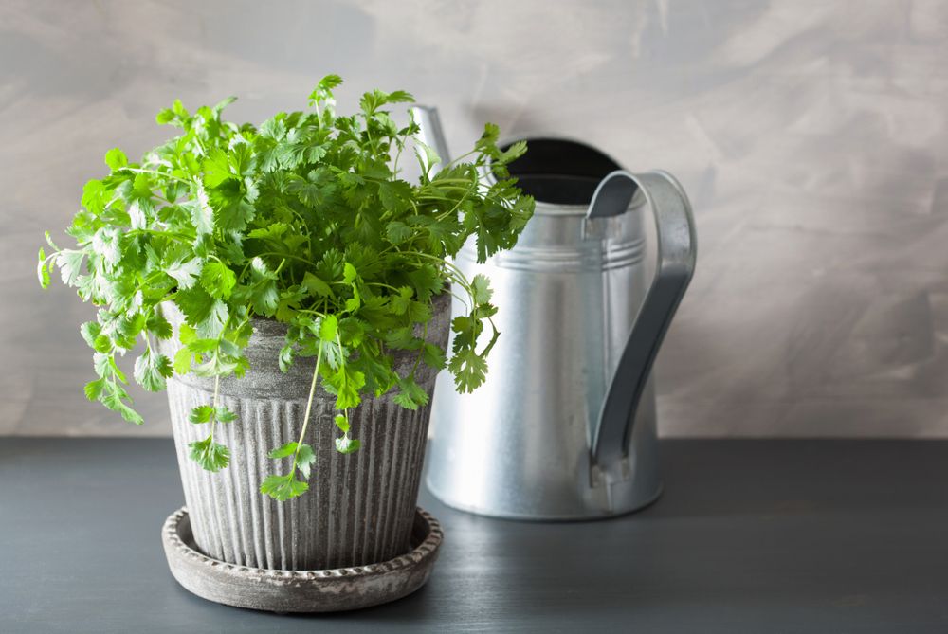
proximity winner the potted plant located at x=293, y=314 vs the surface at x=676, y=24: the potted plant located at x=293, y=314
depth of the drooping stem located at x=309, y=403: 0.773 m
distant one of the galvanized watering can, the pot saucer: the galvanized watering can
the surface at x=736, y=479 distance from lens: 1.056 m
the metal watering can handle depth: 0.878 m
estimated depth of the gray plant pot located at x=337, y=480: 0.814 m
